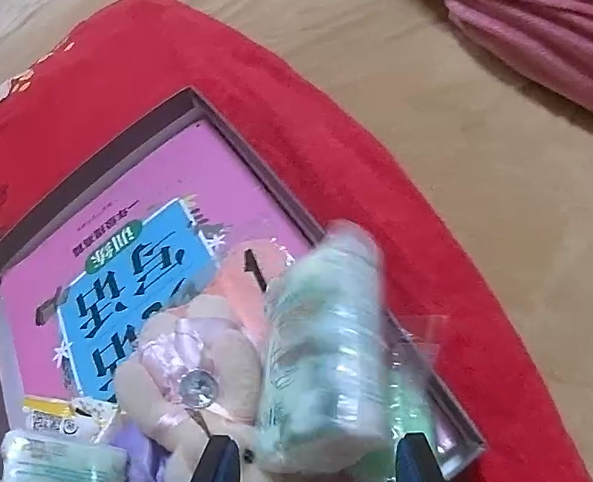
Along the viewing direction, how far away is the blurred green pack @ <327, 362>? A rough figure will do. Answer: 14 centimetres
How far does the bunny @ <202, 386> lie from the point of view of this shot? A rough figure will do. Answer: 17 centimetres
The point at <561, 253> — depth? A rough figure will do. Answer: 21 centimetres
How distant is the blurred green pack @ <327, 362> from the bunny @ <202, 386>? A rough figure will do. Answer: 6 centimetres
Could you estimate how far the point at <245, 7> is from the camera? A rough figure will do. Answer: 47 centimetres
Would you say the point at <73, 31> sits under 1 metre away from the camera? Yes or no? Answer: yes
